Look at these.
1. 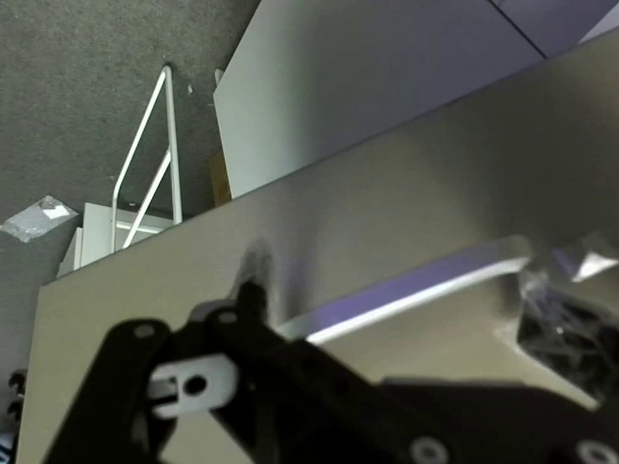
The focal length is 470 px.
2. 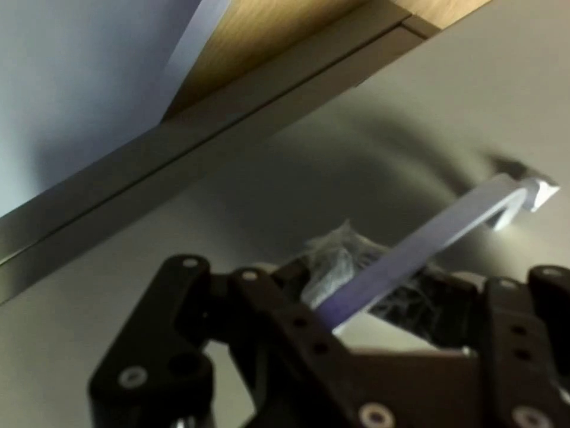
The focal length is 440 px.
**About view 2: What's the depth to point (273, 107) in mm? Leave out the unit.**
318

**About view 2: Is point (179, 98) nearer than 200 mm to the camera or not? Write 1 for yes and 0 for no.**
0

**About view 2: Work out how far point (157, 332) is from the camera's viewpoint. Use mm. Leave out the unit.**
93

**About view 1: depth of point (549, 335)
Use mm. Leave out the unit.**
143

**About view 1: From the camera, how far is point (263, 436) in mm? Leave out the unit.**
99

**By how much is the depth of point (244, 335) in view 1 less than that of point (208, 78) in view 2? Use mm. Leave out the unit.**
218

